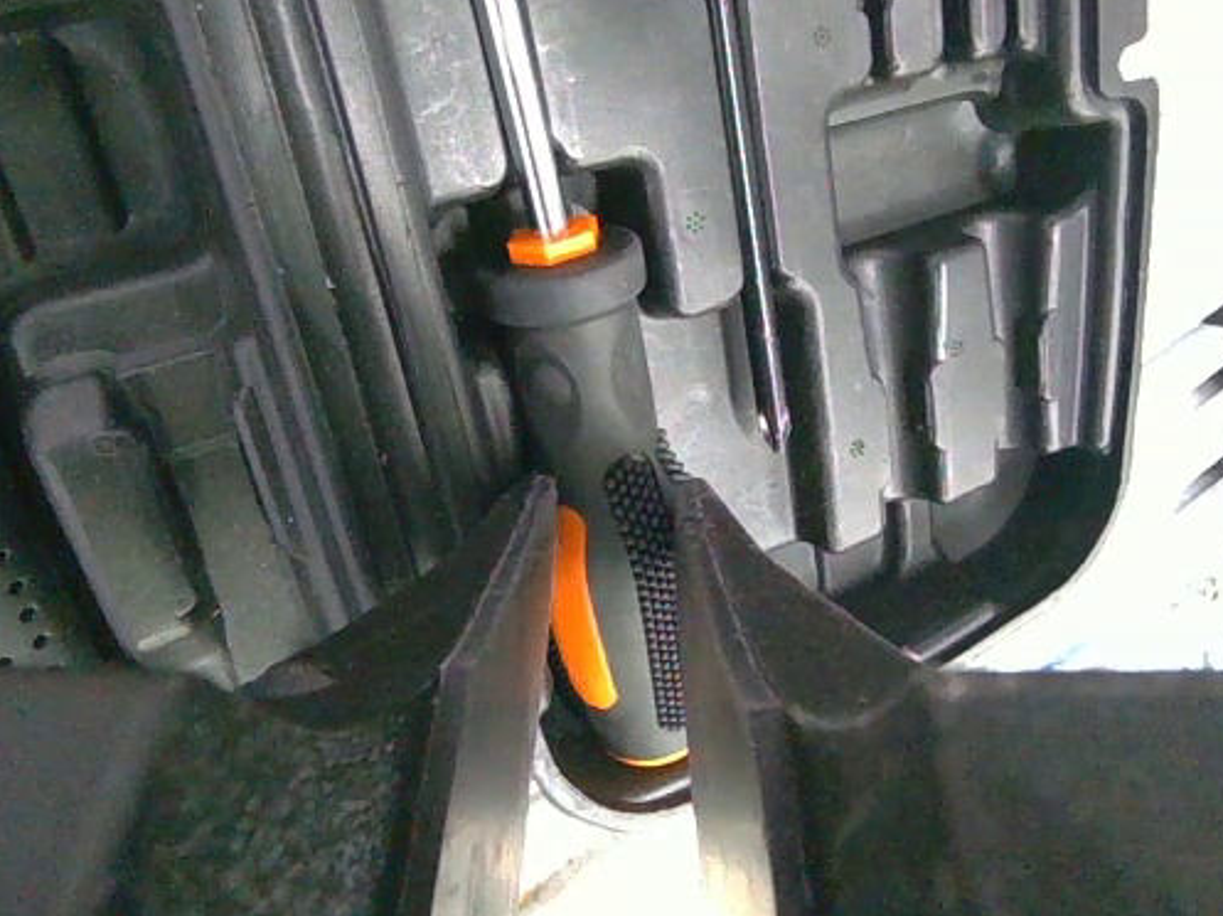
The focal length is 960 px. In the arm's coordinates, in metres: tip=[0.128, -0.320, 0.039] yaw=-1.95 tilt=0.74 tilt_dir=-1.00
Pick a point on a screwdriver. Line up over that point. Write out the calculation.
Screwdriver: at (581, 343)
Going straight down, the gripper lands at: (609, 500)
Offset right in the picture ≈ -0.005 m
Offset up in the picture ≈ 0.027 m
Picture right, in the arm's axes = (cos(yaw), sin(yaw)) = (cos(-1.95), sin(-1.95)) = (-0.370, -0.929)
Picture up, in the arm's axes = (-sin(yaw), cos(yaw)) = (0.929, -0.370)
Move = offset right × picture right + offset up × picture up = -0.005 × (-0.370, -0.929) + 0.027 × (0.929, -0.370) = (0.027, -0.005) m
Goal = tip + move = (0.128, -0.320) + (0.027, -0.005) = (0.155, -0.325) m
Distance to move = √(0.027² + (-0.005)²) = 0.027 m
Lined up already (within 0.02 m)? 0.027 ≥ 0.02, so no
